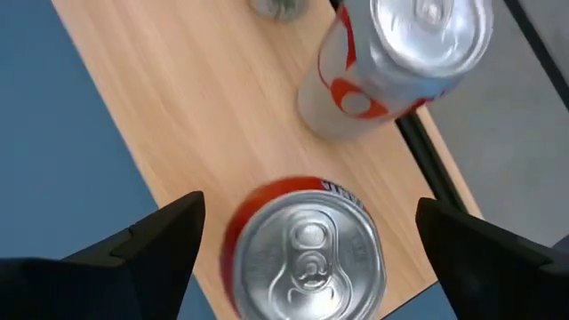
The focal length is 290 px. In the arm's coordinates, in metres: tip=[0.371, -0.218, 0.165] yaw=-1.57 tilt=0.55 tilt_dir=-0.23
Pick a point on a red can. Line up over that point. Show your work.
Red can: pixel (302, 258)
Where the gripper would land: (312, 211)
Gap right in the picture ≈ -0.004 m
Gap up in the picture ≈ -0.018 m
Picture right, in the arm's axes = (cos(yaw), sin(yaw)) = (cos(-1.57), sin(-1.57)) = (0.001, -1.000)
Picture up, in the arm's axes = (-sin(yaw), cos(yaw)) = (1.000, 0.001)
Move = gap right * picture right + gap up * picture up = -0.004 * (0.001, -1.000) + (-0.018) * (1.000, 0.001) = (-0.018, 0.004) m
Goal = tip + move = (0.371, -0.218) + (-0.018, 0.004) = (0.353, -0.214) m
Distance to move = sqrt((-0.018)^2 + 0.004^2) = 0.018 m
Lined up before moving (within 0.02 m)? 0.018 < 0.02, so yes
